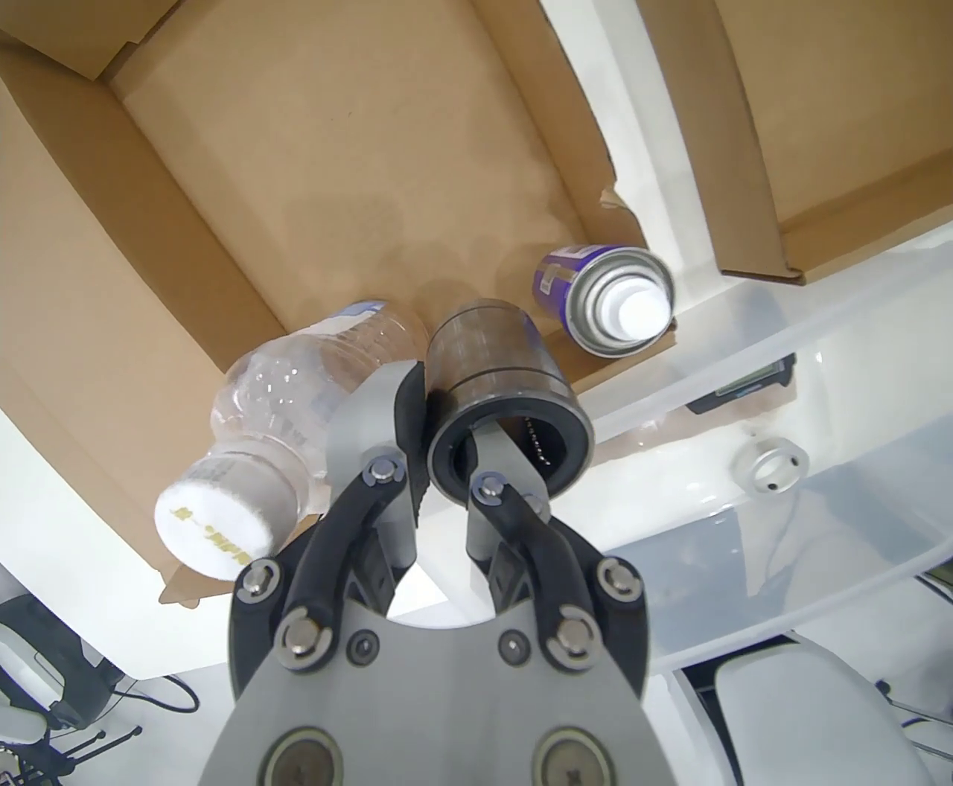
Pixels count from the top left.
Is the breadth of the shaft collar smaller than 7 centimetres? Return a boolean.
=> True
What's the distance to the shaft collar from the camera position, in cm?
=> 26.0 centimetres.
